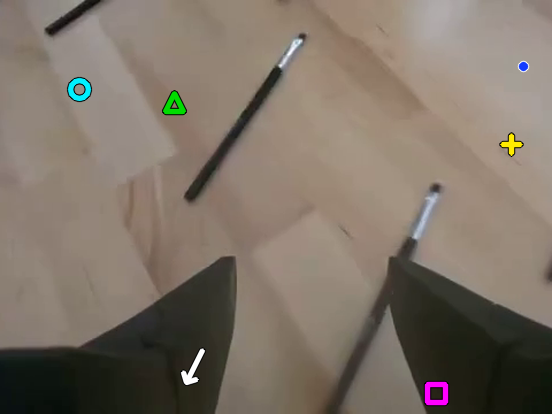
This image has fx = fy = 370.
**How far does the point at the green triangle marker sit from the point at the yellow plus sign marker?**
204 mm

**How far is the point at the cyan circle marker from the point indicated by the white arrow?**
253 mm

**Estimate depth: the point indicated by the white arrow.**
65 mm

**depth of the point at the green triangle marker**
243 mm

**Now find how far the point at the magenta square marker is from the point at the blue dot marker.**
228 mm

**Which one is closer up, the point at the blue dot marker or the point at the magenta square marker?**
the point at the magenta square marker

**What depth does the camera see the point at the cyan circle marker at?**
257 mm

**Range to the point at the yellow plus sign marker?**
206 mm

